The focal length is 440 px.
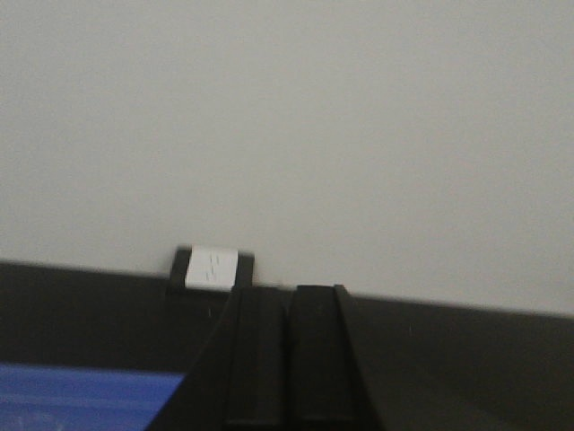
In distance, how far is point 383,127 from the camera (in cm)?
81.8

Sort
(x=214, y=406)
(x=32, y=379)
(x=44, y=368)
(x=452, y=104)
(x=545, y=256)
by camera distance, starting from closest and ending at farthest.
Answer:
(x=214, y=406) < (x=32, y=379) < (x=44, y=368) < (x=452, y=104) < (x=545, y=256)

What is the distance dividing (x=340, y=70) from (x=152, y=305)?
529 millimetres

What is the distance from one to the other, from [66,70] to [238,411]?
0.846m

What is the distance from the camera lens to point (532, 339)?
31.69 inches

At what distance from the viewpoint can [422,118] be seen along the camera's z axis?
2.681ft

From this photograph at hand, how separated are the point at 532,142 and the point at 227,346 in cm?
89.0

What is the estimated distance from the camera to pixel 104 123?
80.0 cm

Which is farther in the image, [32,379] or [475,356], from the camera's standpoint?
[475,356]

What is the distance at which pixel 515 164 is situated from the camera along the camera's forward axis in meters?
0.842

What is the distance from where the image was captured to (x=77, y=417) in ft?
1.628

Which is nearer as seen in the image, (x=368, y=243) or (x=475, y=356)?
(x=475, y=356)

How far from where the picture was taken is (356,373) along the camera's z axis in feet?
0.263

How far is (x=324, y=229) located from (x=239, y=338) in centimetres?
77.0

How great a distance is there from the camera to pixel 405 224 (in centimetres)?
86.1

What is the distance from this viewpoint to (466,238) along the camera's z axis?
0.872 metres

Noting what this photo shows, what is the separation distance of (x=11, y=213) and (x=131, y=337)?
361 mm

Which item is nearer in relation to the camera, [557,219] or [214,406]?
[214,406]

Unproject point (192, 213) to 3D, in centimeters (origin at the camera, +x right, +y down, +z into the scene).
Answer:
(-18.1, 2.4, 84.0)

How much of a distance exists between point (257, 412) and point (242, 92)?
0.765m

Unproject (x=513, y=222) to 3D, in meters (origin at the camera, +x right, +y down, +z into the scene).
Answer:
(0.436, 0.042, 0.867)

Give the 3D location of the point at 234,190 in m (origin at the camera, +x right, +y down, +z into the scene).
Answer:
(-0.100, -0.019, 0.833)

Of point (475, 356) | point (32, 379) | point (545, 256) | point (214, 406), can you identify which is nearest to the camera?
point (214, 406)
